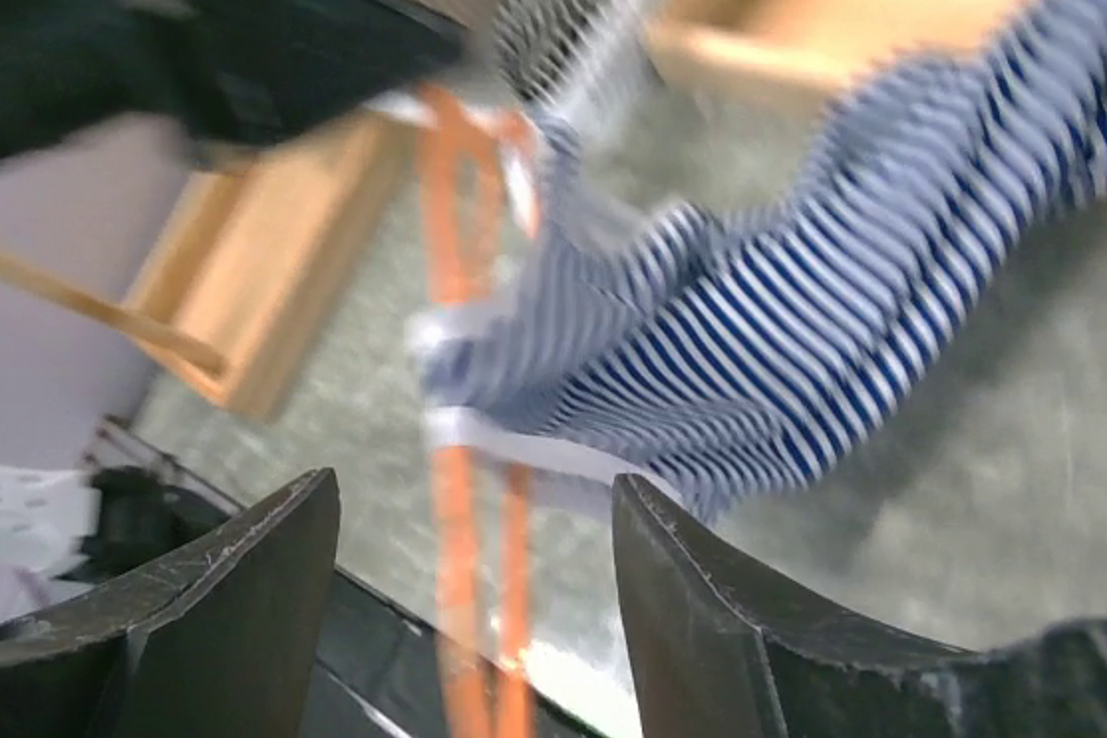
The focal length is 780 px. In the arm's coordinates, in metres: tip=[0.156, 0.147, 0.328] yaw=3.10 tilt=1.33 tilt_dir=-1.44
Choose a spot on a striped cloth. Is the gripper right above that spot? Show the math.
Striped cloth: pixel (714, 359)
Going straight down, the gripper lands at: (843, 638)
Gap right in the picture ≈ -0.018 m
Gap up in the picture ≈ 0.121 m
Picture right, in the arm's axes = (cos(yaw), sin(yaw)) = (cos(3.10), sin(3.10)) = (-0.999, 0.042)
Picture up, in the arm's axes = (-sin(yaw), cos(yaw)) = (-0.042, -0.999)
Move = gap right * picture right + gap up * picture up = -0.018 * (-0.999, 0.042) + 0.121 * (-0.042, -0.999) = (0.013, -0.122) m
Target = tip + move = (0.156, 0.147) + (0.013, -0.122) = (0.169, 0.025) m
Length of the move = sqrt(0.013^2 + (-0.122)^2) = 0.123 m
Lined up (within 0.02 m)? 0.123 >= 0.02, so no
